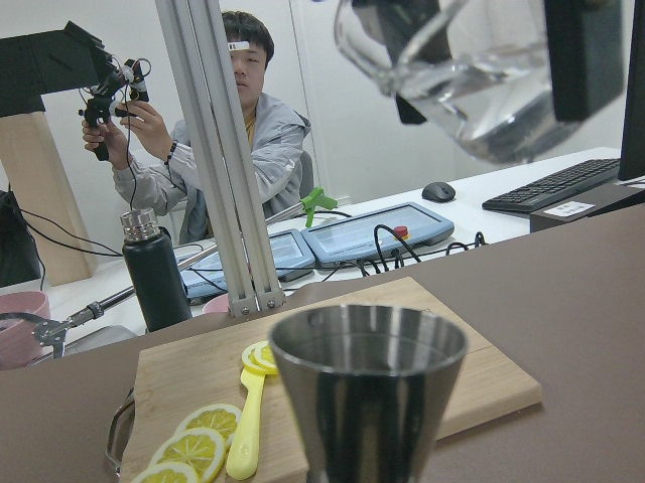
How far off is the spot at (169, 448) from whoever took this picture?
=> 35.7 cm
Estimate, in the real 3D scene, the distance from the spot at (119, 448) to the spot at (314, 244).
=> 65.5 cm
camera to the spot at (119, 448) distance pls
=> 39.9 cm
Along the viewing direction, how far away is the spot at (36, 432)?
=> 44.2 cm
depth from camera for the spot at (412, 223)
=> 102.0 cm
